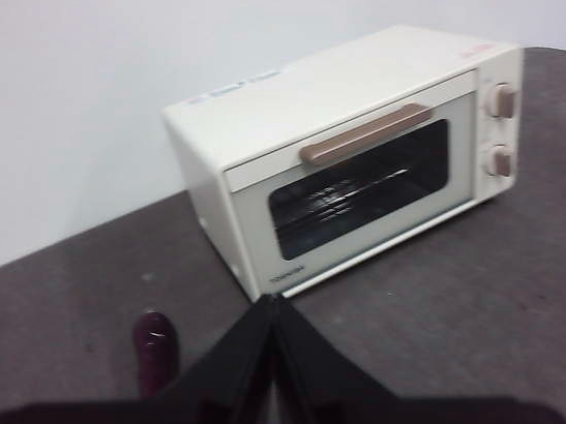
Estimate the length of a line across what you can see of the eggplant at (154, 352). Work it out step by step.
Real size ≈ 4.6 cm
Opposite edges: (135, 355), (179, 350)
Size in the image = √((179 - 135)² + (355 - 350)²) = 44 px
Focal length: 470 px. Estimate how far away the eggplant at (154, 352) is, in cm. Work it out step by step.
Distance from the camera = focal length · real size / size in the image = 470 · 4.6 / 44 = 49.1 cm
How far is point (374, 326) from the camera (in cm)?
49.5
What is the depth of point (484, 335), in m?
0.454
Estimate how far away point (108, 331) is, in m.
0.583
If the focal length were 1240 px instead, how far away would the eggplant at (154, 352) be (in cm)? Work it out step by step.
Distance from the camera = focal length · real size / size in the image = 1240 · 4.6 / 44 = 129.6 cm
